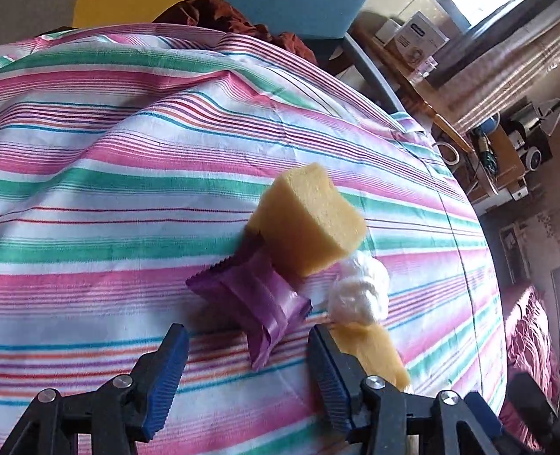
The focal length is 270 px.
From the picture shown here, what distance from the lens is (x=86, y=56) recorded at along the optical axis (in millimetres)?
141

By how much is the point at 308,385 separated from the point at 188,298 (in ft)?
0.323

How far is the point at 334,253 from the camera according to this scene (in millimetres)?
138

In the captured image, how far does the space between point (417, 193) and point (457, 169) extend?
1470 millimetres

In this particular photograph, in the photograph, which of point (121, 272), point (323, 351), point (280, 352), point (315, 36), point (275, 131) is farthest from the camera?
point (315, 36)

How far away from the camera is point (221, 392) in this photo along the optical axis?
12.7 cm

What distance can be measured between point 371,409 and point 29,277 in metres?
0.166

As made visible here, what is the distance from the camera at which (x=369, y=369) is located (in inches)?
6.01

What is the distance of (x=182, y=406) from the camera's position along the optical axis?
11.3 centimetres

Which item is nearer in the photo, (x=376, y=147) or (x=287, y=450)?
(x=287, y=450)

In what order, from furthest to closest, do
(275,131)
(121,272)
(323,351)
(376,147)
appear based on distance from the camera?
1. (376,147)
2. (275,131)
3. (121,272)
4. (323,351)

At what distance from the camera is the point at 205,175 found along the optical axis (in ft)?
0.593

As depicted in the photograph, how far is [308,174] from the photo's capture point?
0.470ft

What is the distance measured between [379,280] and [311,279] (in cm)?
5.1

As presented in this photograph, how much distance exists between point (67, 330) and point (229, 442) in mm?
109

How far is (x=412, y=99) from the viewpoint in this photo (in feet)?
2.241

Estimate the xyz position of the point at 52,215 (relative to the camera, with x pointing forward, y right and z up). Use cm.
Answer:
(10.9, -12.4, 1.1)

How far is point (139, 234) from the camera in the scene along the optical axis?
0.140 metres

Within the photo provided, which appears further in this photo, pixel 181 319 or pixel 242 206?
pixel 242 206

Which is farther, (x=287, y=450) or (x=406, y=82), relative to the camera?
(x=406, y=82)

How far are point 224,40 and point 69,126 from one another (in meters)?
0.169

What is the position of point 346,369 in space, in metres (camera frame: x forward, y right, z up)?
(0.084, 0.025, -0.049)

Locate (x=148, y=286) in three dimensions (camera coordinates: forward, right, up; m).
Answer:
(0.132, -0.072, -0.031)
